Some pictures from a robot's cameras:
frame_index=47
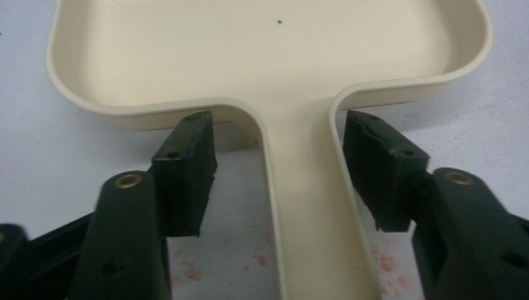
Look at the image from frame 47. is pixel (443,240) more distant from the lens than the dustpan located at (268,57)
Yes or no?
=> No
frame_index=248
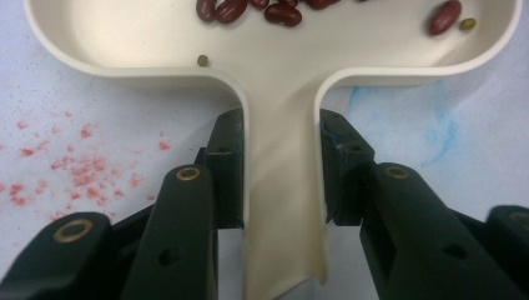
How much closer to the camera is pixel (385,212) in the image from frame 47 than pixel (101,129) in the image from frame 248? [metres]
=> 0.039 m
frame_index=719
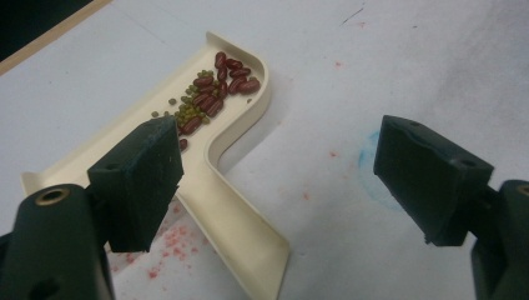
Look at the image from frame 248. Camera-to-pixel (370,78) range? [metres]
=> Approximately 0.089 m
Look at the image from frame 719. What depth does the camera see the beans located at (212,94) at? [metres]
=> Approximately 0.201 m
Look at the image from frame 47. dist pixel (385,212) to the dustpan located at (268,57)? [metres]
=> Approximately 0.086 m
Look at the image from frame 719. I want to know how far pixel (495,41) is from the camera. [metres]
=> Approximately 0.166 m
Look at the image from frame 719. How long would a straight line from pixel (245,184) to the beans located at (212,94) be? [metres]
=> Approximately 0.078 m
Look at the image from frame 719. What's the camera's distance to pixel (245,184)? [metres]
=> Approximately 0.161 m
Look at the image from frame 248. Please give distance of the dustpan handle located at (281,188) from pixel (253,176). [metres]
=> Approximately 0.011 m
